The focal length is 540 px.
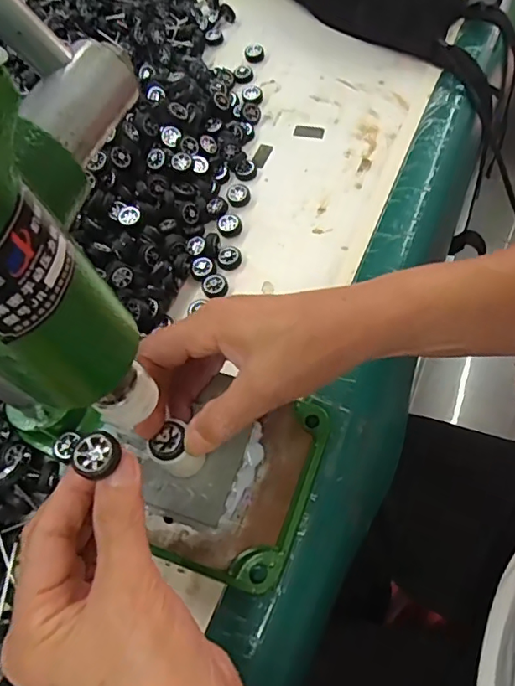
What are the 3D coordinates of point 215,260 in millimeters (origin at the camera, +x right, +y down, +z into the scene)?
(-32, -67, 427)

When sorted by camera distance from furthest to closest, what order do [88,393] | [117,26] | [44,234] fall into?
[117,26], [88,393], [44,234]

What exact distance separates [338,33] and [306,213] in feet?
0.787

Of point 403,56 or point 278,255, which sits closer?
point 278,255

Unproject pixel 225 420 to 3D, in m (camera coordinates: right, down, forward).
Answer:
(-0.015, 0.038, 0.270)

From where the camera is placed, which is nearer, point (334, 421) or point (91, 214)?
point (334, 421)

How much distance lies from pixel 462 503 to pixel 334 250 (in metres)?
0.315

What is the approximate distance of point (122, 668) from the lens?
20.5cm

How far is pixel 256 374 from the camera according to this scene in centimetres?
26.8

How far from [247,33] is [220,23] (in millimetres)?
34

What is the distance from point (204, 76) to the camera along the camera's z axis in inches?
20.35

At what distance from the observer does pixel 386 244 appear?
417 mm

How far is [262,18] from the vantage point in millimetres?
580

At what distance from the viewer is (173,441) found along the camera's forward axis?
294 mm

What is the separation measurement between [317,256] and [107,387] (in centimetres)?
25.9

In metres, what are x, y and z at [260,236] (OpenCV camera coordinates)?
(0.004, -0.089, 0.437)

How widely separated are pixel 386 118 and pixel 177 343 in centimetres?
32.6

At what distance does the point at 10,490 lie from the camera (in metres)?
0.345

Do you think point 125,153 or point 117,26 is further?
point 117,26

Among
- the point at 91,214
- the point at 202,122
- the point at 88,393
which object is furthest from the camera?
the point at 202,122

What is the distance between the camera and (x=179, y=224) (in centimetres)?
44.2

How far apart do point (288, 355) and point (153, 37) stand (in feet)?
1.387

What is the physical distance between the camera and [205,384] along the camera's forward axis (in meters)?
0.348
